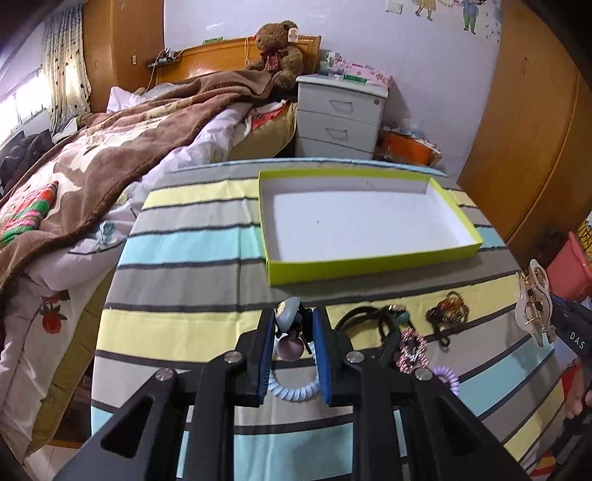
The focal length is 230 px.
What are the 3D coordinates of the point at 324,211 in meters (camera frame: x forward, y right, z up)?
(0.277, 0.039, 0.054)

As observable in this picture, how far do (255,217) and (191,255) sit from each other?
89 millimetres

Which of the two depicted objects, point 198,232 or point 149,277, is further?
point 198,232

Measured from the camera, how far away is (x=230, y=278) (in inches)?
8.28

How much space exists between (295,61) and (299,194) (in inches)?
39.47

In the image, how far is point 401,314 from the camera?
184mm

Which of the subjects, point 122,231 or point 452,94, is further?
point 452,94

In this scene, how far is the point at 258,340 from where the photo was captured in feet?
0.294

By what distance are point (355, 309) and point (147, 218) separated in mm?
278

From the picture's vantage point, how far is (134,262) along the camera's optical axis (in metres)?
0.214

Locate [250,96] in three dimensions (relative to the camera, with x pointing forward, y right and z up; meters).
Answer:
(0.770, -0.175, 0.657)

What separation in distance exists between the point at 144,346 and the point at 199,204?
0.626 ft

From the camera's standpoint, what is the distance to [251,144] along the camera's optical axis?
768 mm

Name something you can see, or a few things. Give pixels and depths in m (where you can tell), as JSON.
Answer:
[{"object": "green-rimmed box", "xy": [370, 265], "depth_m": 0.206}, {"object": "pale blue spiral hair tie", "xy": [292, 392]}, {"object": "brown blanket", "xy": [110, 148], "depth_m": 0.495}, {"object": "lilac ball", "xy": [290, 348], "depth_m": 0.114}, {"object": "white nightstand", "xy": [340, 118], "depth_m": 0.865}]

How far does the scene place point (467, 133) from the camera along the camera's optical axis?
3.119ft

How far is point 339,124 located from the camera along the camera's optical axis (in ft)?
2.904

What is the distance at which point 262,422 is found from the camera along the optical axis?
131 millimetres

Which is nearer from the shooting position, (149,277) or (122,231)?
(149,277)
